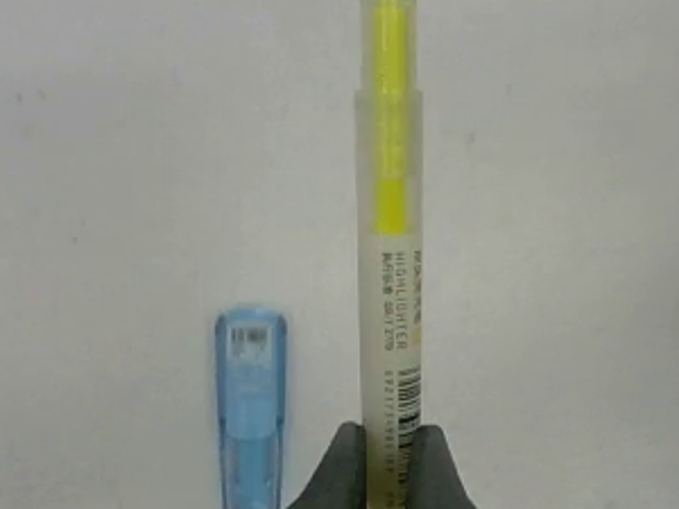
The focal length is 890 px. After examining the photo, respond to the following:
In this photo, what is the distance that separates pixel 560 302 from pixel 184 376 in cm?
16.5

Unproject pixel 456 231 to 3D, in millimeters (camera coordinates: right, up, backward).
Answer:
(52, 10, -390)

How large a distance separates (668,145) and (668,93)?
0.086 ft

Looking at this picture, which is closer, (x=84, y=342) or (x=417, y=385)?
(x=417, y=385)

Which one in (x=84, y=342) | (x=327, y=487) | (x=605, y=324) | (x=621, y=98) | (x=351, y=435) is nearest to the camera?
(x=327, y=487)

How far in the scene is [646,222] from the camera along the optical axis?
0.401m

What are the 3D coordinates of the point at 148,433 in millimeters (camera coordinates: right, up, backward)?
(-76, -72, -357)

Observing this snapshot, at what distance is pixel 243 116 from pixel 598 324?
7.11 inches

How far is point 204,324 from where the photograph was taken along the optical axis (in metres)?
0.370

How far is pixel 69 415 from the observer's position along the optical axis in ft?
1.166

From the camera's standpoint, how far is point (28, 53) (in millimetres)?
389

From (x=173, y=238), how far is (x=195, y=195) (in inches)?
0.82

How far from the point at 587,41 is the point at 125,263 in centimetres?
23.5

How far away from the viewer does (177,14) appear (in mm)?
401

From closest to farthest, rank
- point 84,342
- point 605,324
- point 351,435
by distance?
point 351,435, point 84,342, point 605,324

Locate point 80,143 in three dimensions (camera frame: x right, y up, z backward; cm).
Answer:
(-10.6, 4.5, -38.2)

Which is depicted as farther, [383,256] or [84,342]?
[84,342]

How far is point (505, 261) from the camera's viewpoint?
38.9 centimetres

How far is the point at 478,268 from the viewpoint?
387 millimetres

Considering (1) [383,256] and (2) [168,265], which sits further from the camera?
(2) [168,265]

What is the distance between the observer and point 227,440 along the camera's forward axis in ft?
1.142

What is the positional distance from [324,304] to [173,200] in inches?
3.00

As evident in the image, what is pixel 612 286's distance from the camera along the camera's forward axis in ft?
1.286
